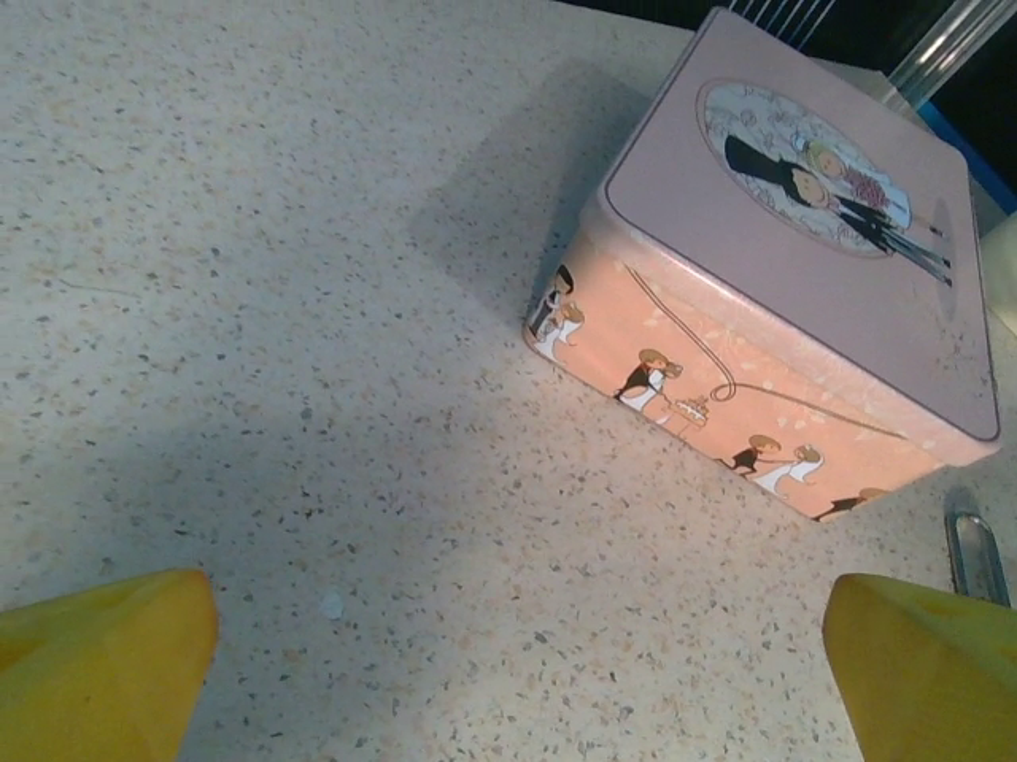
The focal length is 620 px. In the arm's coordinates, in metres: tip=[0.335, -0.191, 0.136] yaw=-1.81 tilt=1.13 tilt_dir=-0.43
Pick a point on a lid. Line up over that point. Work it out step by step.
Lid: at (788, 186)
Where the gripper would land: (373, 712)
Gap right in the image ≈ 0.141 m
Gap up in the image ≈ 0.204 m
Image right, in the arm's axes = (cos(yaw), sin(yaw)) = (cos(-1.81), sin(-1.81)) = (-0.237, -0.972)
Image up, in the arm's axes = (-sin(yaw), cos(yaw)) = (0.972, -0.237)
Move = gap right × image right + gap up × image up = 0.141 × (-0.237, -0.972) + 0.204 × (0.972, -0.237) = (0.165, -0.185) m
Goal = tip + move = (0.335, -0.191) + (0.165, -0.185) = (0.500, -0.376) m
Distance to move = √(0.165² + (-0.185)²) = 0.248 m
Lined up before moving (within 0.02 m)? 0.248 ≥ 0.02, so no
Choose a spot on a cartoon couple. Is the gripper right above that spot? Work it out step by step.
Cartoon couple: at (877, 210)
Where the gripper would land: (373, 712)
Gap right in the image ≈ 0.195 m
Gap up in the image ≈ 0.211 m
Image right, in the arm's axes = (cos(yaw), sin(yaw)) = (cos(-1.81), sin(-1.81)) = (-0.237, -0.972)
Image up, in the arm's axes = (-sin(yaw), cos(yaw)) = (0.972, -0.237)
Move = gap right × image right + gap up × image up = 0.195 × (-0.237, -0.972) + 0.211 × (0.972, -0.237) = (0.159, -0.240) m
Goal = tip + move = (0.335, -0.191) + (0.159, -0.240) = (0.494, -0.431) m
Distance to move = √(0.159² + (-0.240)²) = 0.288 m
Lined up (within 0.02 m)? 0.288 ≥ 0.02, so no
